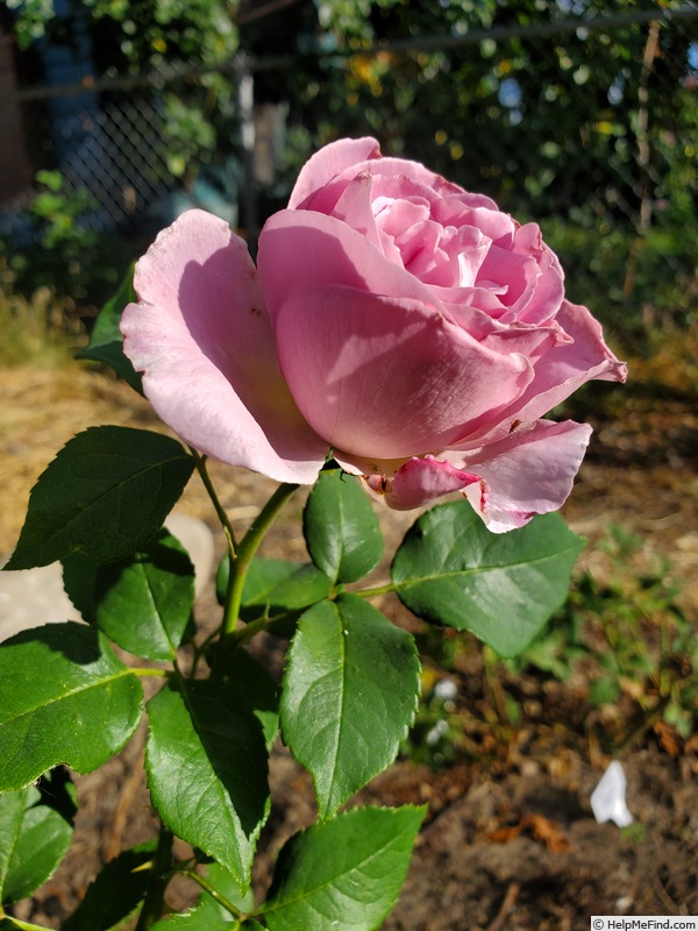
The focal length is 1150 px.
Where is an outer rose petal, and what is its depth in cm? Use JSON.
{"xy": [214, 353], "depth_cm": 25.5}
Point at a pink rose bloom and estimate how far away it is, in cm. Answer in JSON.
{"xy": [374, 341], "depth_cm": 23.8}
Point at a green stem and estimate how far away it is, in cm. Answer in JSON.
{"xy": [243, 567], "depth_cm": 28.9}
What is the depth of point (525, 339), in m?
0.240
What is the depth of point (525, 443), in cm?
25.4
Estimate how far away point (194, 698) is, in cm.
28.3
